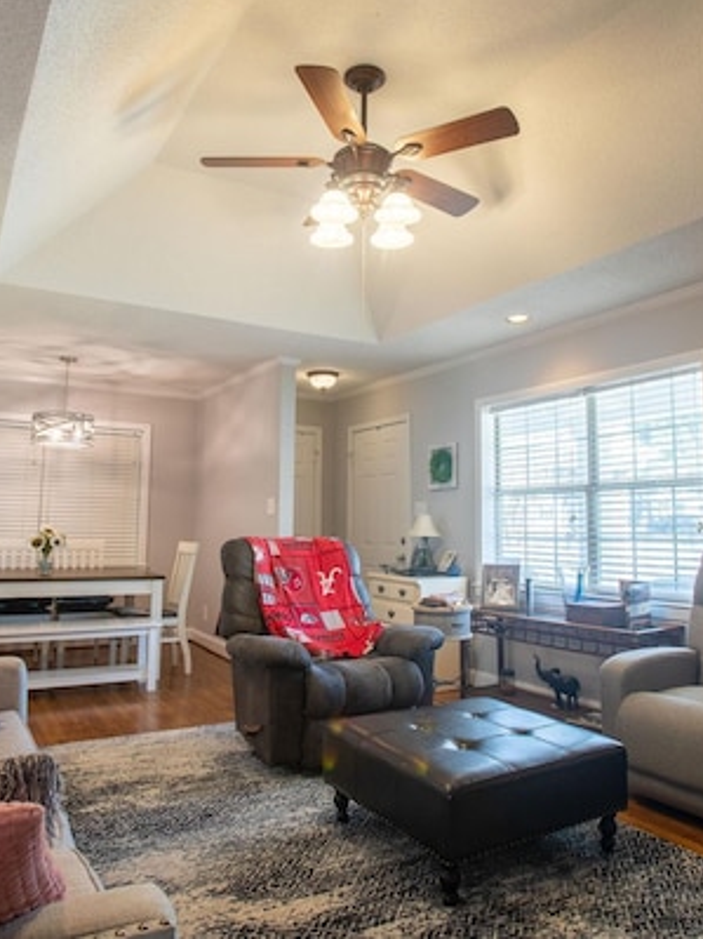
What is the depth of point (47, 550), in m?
5.389
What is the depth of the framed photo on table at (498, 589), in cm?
486.7
